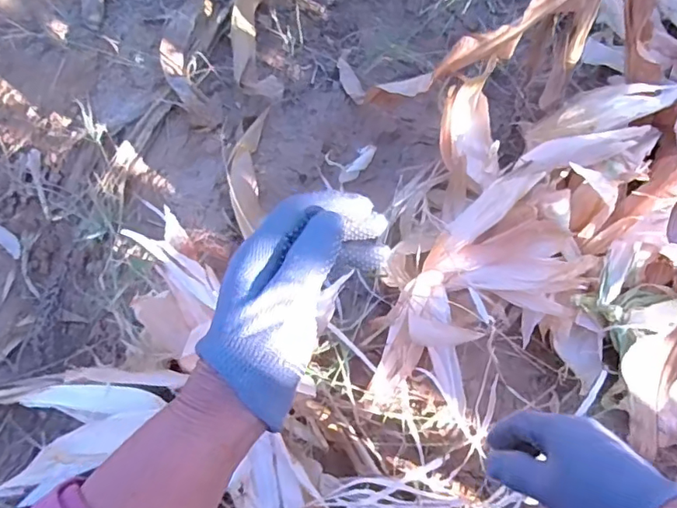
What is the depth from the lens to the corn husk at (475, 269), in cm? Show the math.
Opposite edges: (372, 400), (553, 220)
True size across the line of sight ≈ 32.2 cm
Apparent size = sqrt((553 - 372)^2 + (400 - 220)^2) = 255 px
Focal length ≈ 540 px
Depth = focal length * true size / apparent size = 540 * 32.2 / 255 = 68.2 cm
